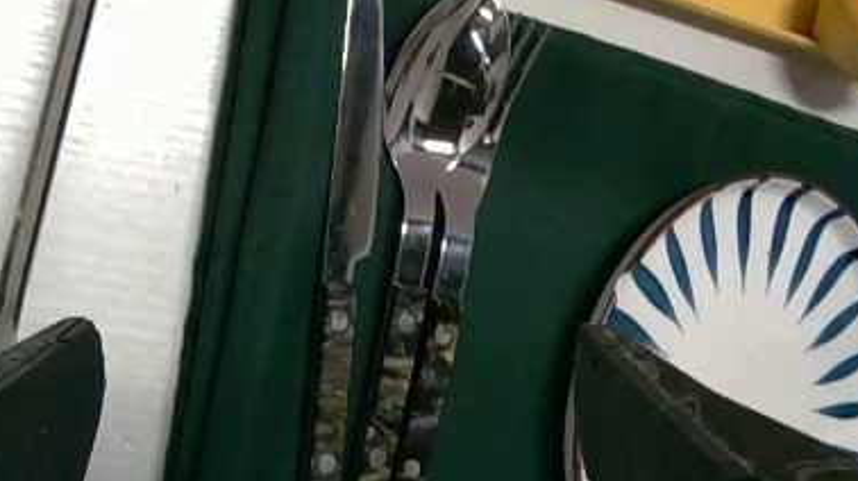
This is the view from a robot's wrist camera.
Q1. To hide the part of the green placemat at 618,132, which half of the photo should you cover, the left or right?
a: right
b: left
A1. a

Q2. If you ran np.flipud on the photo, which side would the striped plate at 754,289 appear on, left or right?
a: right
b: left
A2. a

